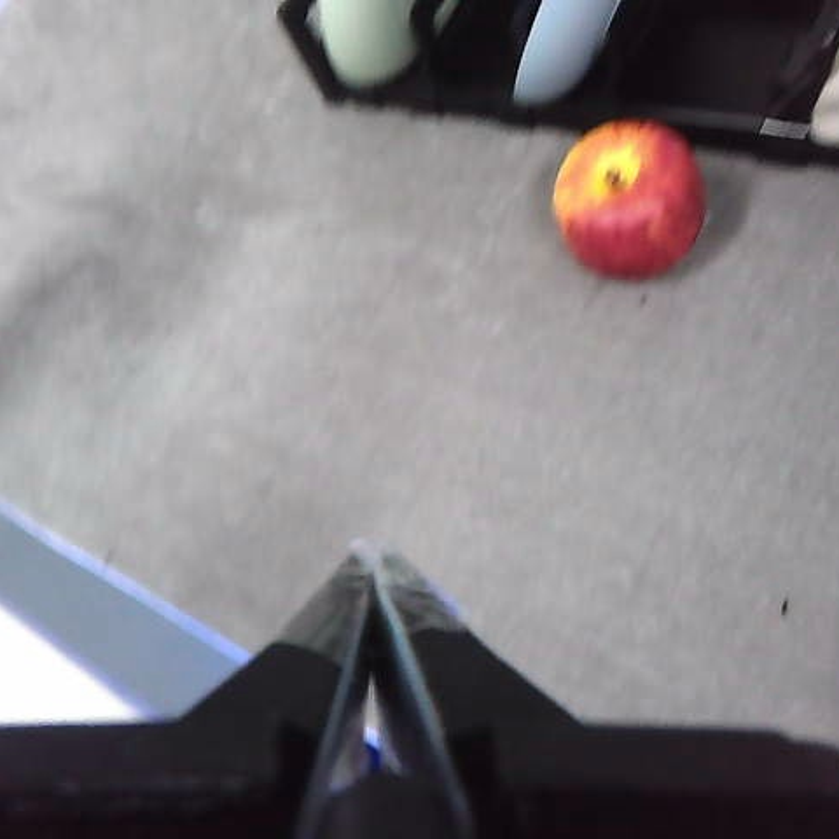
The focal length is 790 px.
<question>Determine whether the apple @ (630, 187) is narrower than 0.038 m.</question>
<answer>No</answer>
